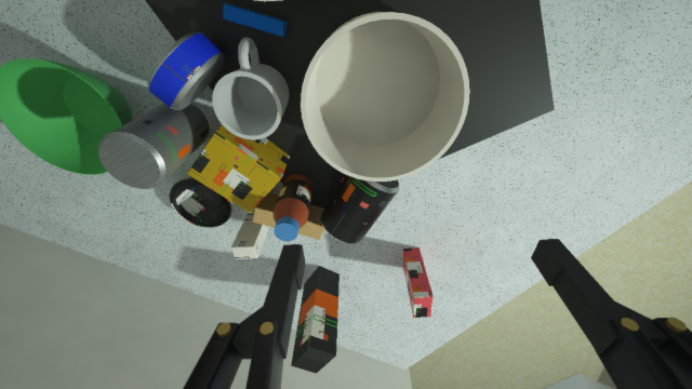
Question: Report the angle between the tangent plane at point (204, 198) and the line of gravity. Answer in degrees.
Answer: 90

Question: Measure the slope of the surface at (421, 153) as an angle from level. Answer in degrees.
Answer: 89

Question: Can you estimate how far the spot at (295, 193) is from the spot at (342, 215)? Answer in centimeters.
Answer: 7

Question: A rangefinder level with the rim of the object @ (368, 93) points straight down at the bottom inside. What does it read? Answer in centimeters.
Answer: 9

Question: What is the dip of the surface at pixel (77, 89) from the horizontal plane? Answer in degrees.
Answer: 0

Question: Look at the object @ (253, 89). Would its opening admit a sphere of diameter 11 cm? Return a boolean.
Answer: false

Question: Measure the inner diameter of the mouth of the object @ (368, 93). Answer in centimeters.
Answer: 16

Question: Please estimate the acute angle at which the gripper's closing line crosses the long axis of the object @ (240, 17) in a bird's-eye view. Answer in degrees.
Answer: 18

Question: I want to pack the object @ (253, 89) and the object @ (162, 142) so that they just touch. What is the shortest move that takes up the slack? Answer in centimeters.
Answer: 5

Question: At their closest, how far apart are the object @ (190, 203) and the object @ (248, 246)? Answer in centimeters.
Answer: 2

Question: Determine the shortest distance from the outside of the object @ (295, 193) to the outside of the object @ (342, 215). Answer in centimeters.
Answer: 2

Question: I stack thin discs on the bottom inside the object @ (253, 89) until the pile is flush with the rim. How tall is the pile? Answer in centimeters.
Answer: 6

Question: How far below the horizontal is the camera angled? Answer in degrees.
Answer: 57

